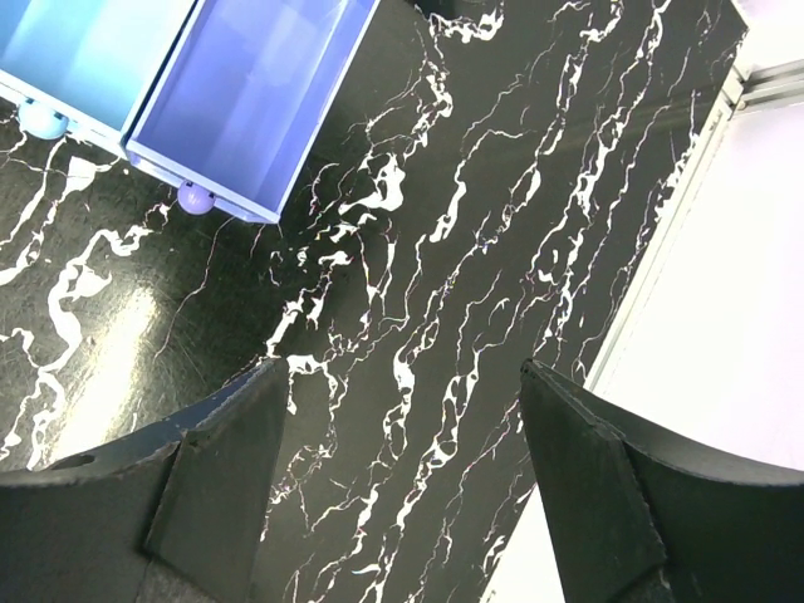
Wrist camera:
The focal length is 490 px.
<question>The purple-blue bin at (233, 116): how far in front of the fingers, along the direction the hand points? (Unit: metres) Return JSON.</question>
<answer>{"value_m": 0.201}</answer>
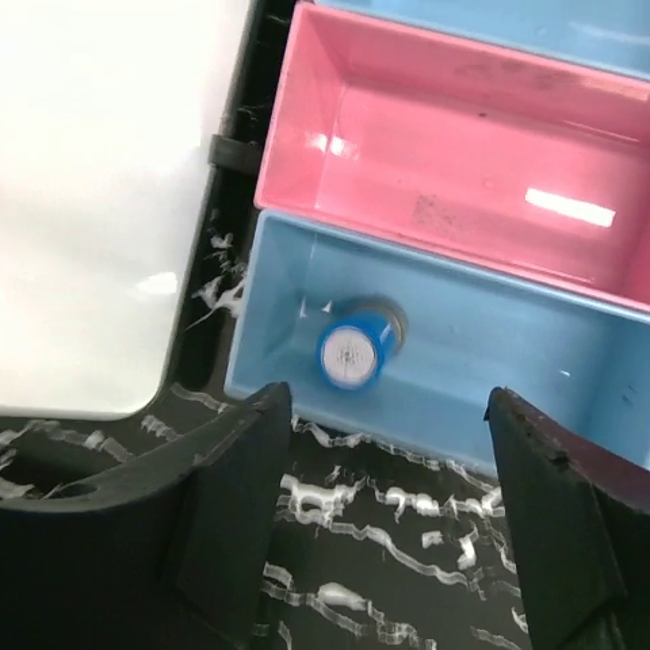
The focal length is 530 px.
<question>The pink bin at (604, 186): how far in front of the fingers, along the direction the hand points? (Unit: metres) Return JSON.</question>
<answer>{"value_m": 0.130}</answer>
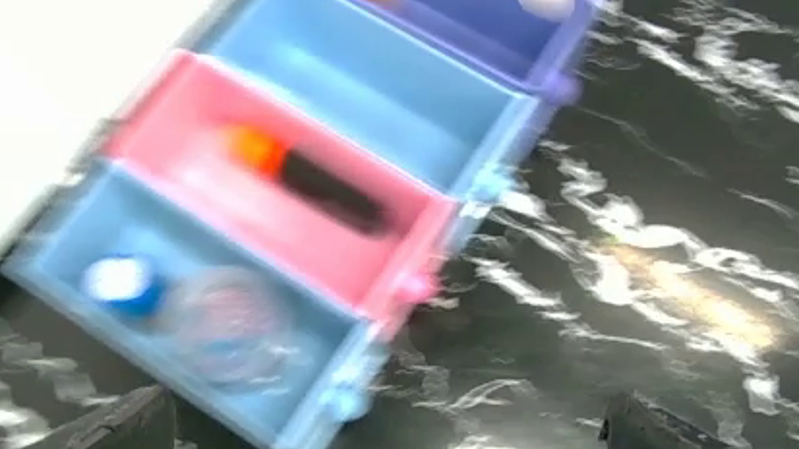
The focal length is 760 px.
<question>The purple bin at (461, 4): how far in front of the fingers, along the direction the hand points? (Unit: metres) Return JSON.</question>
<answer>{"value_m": 0.382}</answer>
